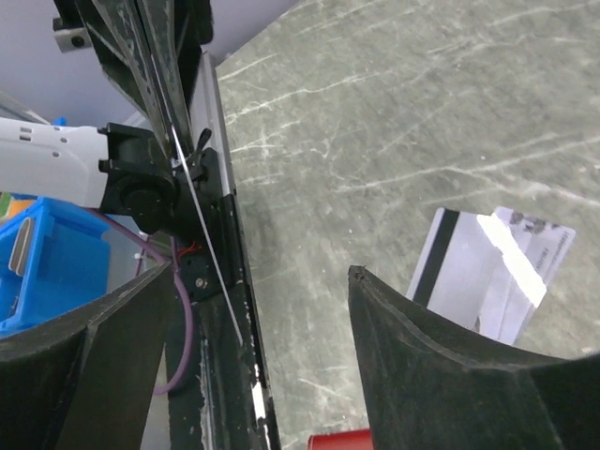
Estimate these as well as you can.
camera to the surface at x=326, y=369 distance pls
I need it in mm. Number only.
347
From where this photo was taken, how far away is the surface at x=187, y=420? I need it in mm. Number only.
398
Estimate the camera's range to the surface at x=558, y=352. I need it in mm. Number only.
270
